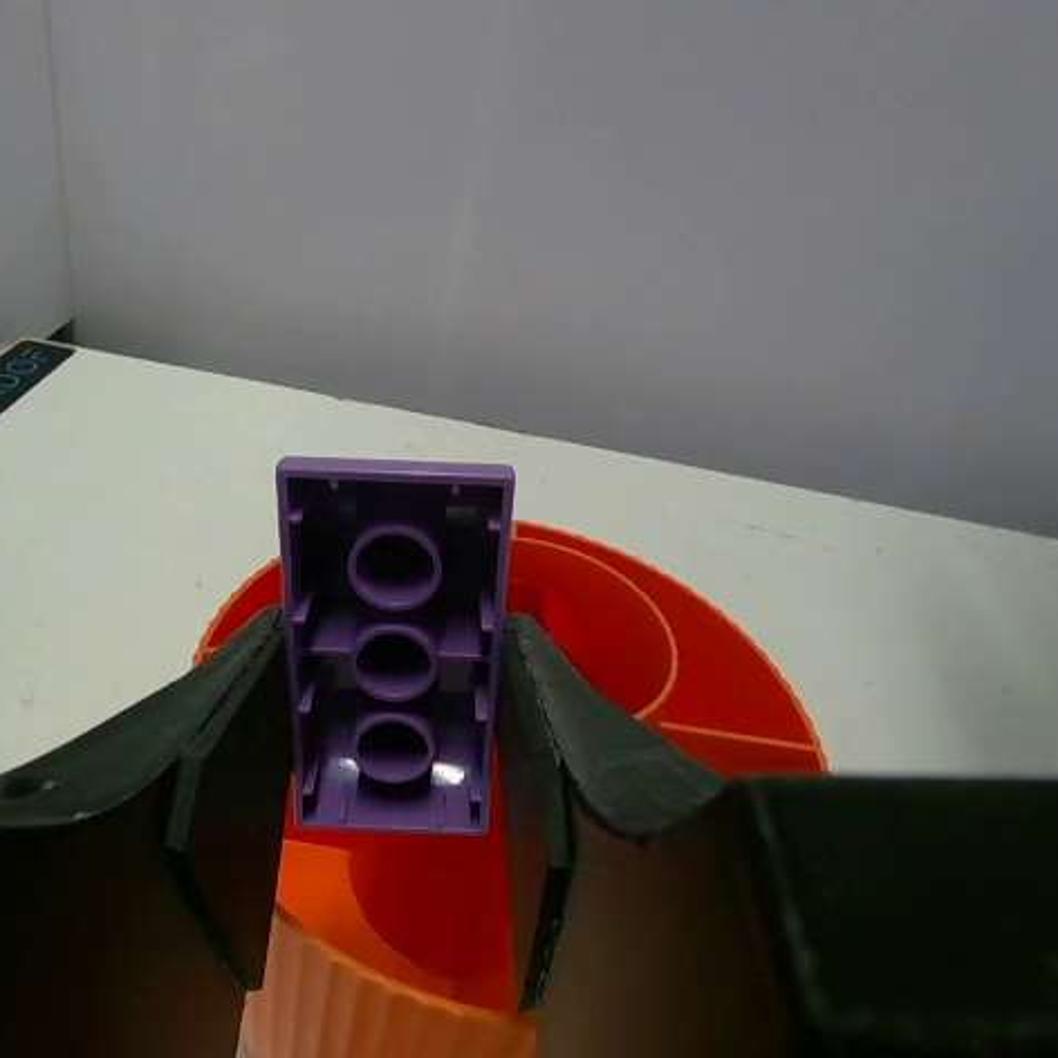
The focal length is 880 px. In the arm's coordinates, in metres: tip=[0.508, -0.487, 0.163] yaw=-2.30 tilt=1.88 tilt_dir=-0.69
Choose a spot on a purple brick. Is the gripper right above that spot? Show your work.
Purple brick: pixel (397, 565)
Going straight down, the gripper lands at: (345, 1049)
Offset right in the picture ≈ -0.001 m
Offset up in the picture ≈ -0.013 m, ignoring height (the point only appears above the landing spot because of the viewpoint)
Picture right, in the arm's axes = (cos(yaw), sin(yaw)) = (cos(-2.30), sin(-2.30)) = (-0.666, -0.746)
Picture up, in the arm's axes = (-sin(yaw), cos(yaw)) = (0.746, -0.666)
Move = offset right · picture right + offset up · picture up = -0.001 · (-0.666, -0.746) + (-0.013) · (0.746, -0.666) = (-0.009, 0.009) m
Target = tip + move = (0.508, -0.487) + (-0.009, 0.009) = (0.499, -0.478) m
Distance to move = √((-0.009)² + 0.009²) = 0.013 m
Lined up (within 0.02 m)? 0.013 < 0.02, so yes
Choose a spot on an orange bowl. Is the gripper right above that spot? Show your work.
Orange bowl: pixel (716, 682)
Going straight down, the gripper lands at: (345, 1049)
Offset right in the picture ≈ 0.092 m
Offset up in the picture ≈ 0.065 m
Picture right, in the arm's axes = (cos(yaw), sin(yaw)) = (cos(-2.30), sin(-2.30)) = (-0.666, -0.746)
Picture up, in the arm's axes = (-sin(yaw), cos(yaw)) = (0.746, -0.666)
Move = offset right · picture right + offset up · picture up = 0.092 · (-0.666, -0.746) + 0.065 · (0.746, -0.666) = (-0.013, -0.112) m
Target = tip + move = (0.508, -0.487) + (-0.013, -0.112) = (0.495, -0.599) m
Distance to move = √((-0.013)² + (-0.112)²) = 0.113 m
Lined up (within 0.02 m)? 0.113 ≥ 0.02, so no
